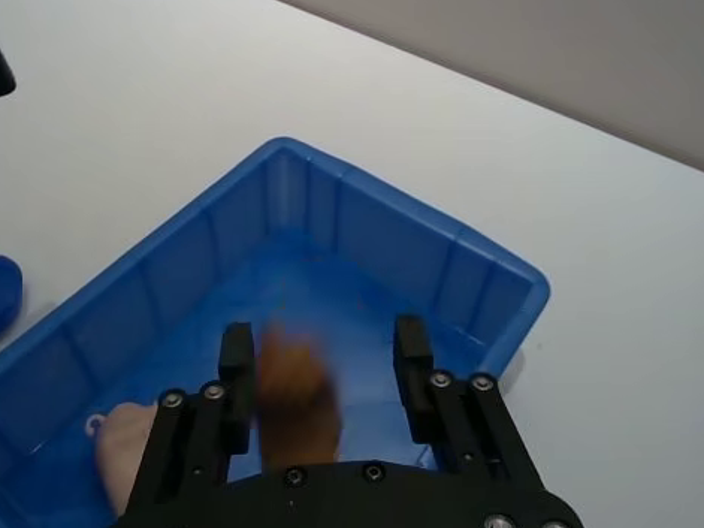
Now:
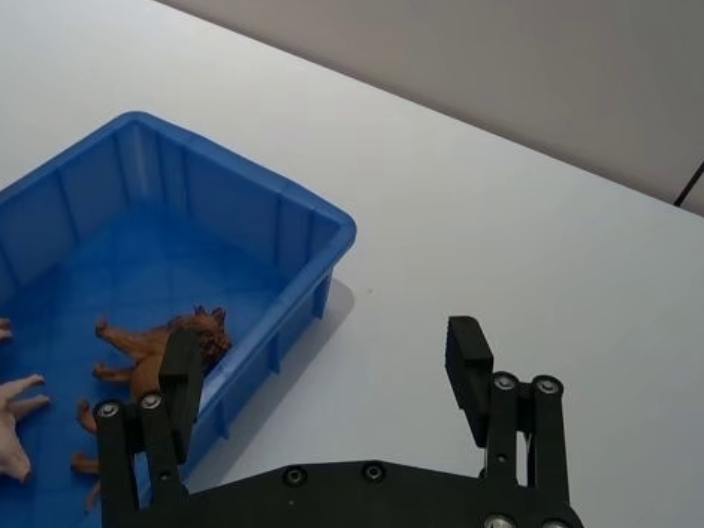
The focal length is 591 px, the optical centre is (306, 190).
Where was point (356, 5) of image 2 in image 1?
[503, 6]
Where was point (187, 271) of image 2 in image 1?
[337, 314]
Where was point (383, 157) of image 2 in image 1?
[536, 181]
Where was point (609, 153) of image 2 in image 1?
out of view
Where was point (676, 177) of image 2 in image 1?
out of view
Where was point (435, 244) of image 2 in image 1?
[608, 289]
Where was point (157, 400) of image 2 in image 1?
on the gripper
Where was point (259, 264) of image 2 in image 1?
[415, 308]
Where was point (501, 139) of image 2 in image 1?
[669, 161]
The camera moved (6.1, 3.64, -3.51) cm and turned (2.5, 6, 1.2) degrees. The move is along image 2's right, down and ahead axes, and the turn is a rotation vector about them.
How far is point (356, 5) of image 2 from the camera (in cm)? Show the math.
Match in image 1: (503, 6)
Lens distortion: small
Without the rotation = (503, 6) rotated by (-2.5, -6, -1.2) degrees = (431, 35)
Disparity in x = 431 - 356 = 75 px
Pixels from centre = 431 - 306 = 125 px
Depth = (focal length * move right - pixels from centre * move ahead) / disparity = (591 * 6.1 - 125 * (-3.51)) / 75 = (3605.1 - (-438.75)) / 75 = 4043.85 / 75 = 53.9 cm
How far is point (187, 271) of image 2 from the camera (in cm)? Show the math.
Match in image 1: (337, 314)
Lens distortion: small
Without the rotation = (337, 314) rotated by (-2.5, -6, -1.2) degrees = (278, 341)
Disparity in x = 278 - 187 = 91 px
Pixels from centre = 278 - 306 = -28 px
Depth = (focal length * move right - pixels from centre * move ahead) / disparity = (591 * 6.1 - (-28) * (-3.51)) / 91 = (3605.1 - 98.28) / 91 = 3506.82 / 91 = 38.5 cm
